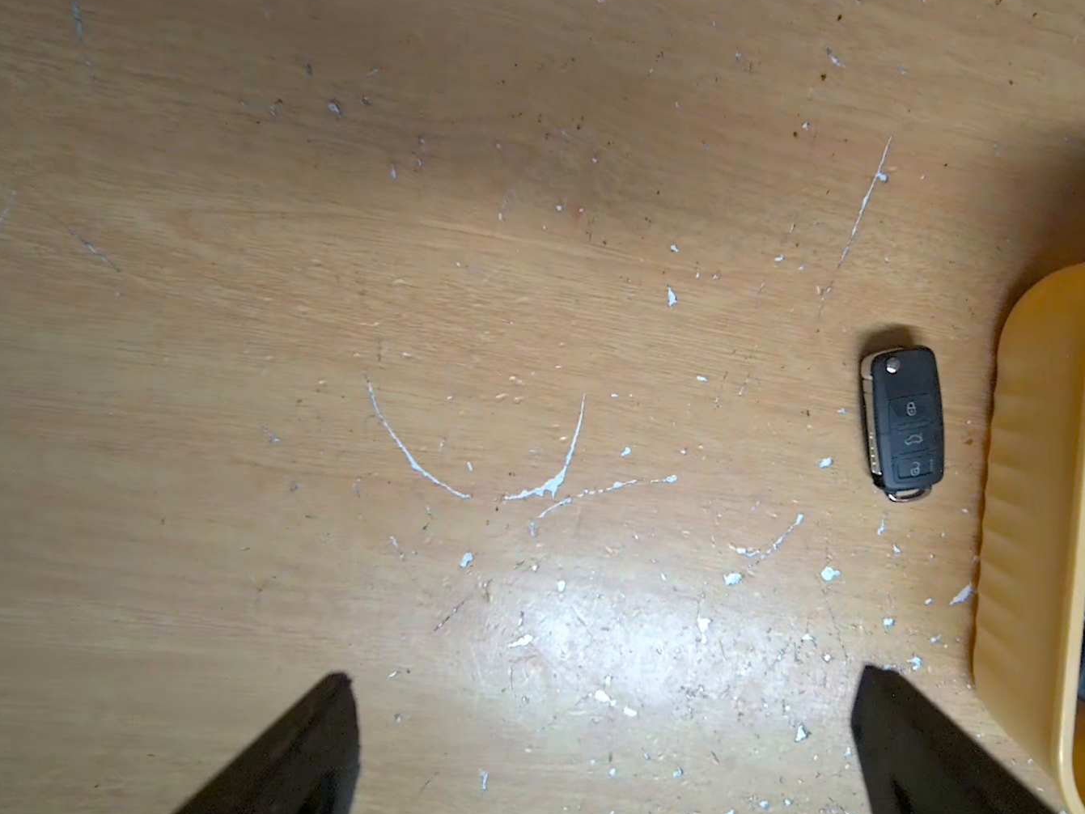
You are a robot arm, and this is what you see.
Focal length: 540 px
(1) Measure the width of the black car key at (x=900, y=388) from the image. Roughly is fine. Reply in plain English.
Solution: 3 cm, roughly.
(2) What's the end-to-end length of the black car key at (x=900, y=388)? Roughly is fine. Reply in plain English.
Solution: Around 7 cm, longest side.
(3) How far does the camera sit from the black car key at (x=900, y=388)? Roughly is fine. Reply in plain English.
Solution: It's about 25 cm away.
